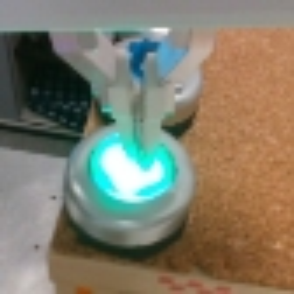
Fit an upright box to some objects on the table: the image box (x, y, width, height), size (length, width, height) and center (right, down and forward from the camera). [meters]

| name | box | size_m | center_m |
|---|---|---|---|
| silver round push light | [66, 126, 130, 122] | [0.065, 0.059, 0.040] | [-0.009, 0.024, 0.198] |

